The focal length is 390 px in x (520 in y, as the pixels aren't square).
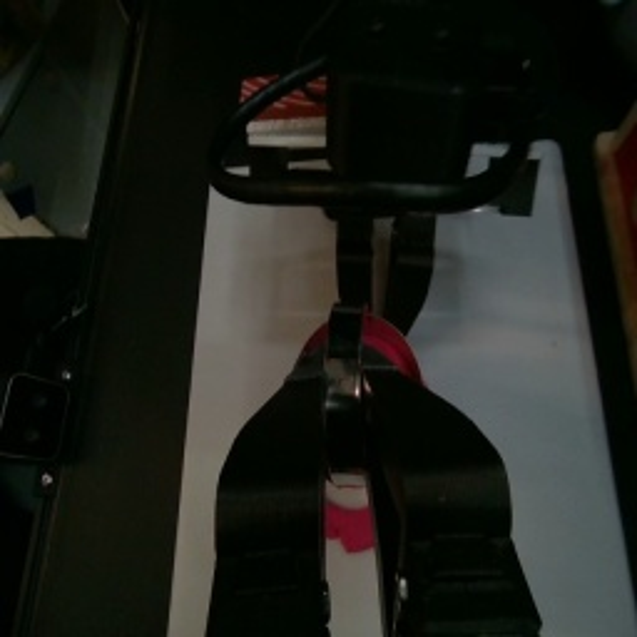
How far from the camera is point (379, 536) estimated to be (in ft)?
0.340

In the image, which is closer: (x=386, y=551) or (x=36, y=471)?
(x=386, y=551)

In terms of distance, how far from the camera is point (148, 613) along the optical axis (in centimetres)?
23.7

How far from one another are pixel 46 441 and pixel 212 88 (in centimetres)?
24.5

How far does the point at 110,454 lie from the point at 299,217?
0.183 metres

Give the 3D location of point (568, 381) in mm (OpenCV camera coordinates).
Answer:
(153, 28, 234)

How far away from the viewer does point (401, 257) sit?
203mm

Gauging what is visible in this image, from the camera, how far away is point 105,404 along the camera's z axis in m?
0.277

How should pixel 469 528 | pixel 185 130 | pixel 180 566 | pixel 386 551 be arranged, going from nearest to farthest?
pixel 469 528
pixel 386 551
pixel 180 566
pixel 185 130

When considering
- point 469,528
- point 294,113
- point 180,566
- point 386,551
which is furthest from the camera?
point 294,113

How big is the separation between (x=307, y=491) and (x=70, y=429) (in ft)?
0.878

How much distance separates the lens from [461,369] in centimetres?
24.5

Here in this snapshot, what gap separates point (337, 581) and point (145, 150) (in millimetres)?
293

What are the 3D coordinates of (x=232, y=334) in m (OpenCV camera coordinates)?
(-0.059, 0.008, 0.276)

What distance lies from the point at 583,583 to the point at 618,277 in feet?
0.463

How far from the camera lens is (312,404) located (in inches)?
3.85

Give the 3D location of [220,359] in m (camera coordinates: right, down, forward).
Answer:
(-0.067, 0.021, 0.272)

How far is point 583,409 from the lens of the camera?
22.9 cm

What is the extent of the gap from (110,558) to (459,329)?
0.251 metres

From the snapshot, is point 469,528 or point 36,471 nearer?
point 469,528

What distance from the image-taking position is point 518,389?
0.779ft

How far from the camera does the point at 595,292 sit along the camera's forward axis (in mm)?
246
